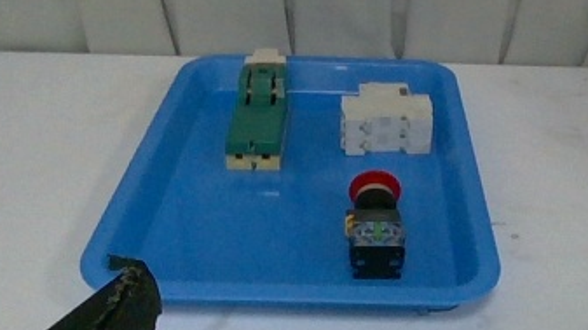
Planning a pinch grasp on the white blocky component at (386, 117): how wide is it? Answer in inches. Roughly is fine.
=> 3 in.
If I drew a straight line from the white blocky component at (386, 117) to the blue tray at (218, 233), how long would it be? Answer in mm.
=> 163 mm.
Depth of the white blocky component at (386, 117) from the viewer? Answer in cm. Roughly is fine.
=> 57 cm.
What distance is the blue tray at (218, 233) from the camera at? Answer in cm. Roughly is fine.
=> 49 cm.
